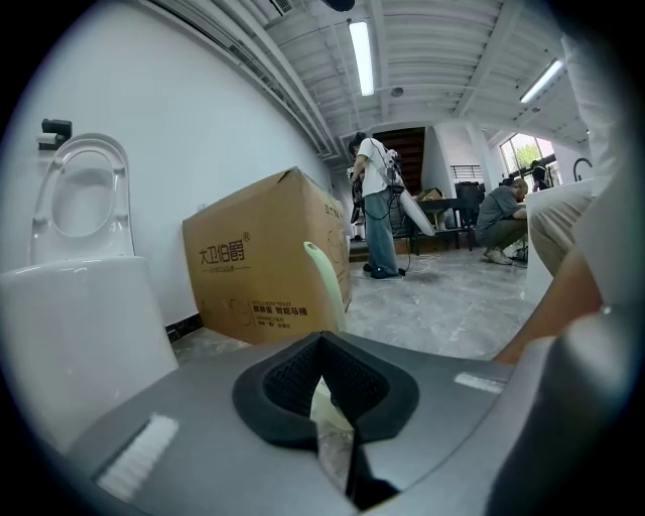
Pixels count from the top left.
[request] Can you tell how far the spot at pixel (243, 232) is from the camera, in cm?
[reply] 50.6
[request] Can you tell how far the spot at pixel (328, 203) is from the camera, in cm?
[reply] 58.6
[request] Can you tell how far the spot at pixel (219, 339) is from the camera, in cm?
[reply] 63.8
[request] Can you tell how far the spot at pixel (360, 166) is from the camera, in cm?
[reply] 118.9
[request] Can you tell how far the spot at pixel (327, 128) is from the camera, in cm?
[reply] 229.3
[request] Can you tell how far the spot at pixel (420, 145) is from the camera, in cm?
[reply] 277.8
